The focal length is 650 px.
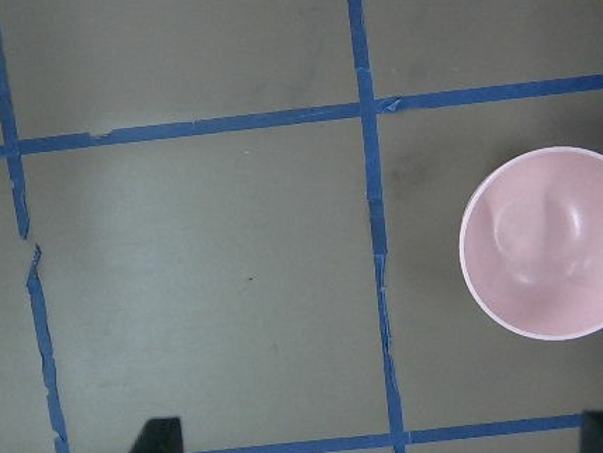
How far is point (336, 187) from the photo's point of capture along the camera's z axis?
0.446 metres

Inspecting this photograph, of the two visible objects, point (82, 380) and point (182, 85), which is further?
point (82, 380)

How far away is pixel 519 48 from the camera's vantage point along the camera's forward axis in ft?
1.389

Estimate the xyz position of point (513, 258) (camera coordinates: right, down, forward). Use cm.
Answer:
(14.6, 2.2, 44.7)

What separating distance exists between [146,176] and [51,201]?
0.069 metres

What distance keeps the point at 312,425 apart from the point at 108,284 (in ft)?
0.580

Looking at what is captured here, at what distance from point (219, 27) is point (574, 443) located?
0.386 meters

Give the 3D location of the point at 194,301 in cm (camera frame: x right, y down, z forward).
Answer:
(-7.5, 5.3, 46.6)

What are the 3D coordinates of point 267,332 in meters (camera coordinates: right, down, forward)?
(-0.024, 0.075, 0.468)

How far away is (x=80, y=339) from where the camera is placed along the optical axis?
475mm

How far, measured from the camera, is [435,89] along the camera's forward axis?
1.415 ft

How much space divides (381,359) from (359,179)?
13.0 centimetres

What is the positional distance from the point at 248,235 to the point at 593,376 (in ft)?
0.872

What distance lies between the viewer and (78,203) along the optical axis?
45.7cm

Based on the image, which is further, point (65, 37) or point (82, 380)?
point (82, 380)

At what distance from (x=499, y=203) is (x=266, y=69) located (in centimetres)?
18.2

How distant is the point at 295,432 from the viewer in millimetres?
481

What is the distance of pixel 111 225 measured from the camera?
1.504ft

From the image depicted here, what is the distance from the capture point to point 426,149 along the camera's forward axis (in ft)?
1.441

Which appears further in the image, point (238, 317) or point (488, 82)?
point (238, 317)

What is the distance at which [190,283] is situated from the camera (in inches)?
18.25
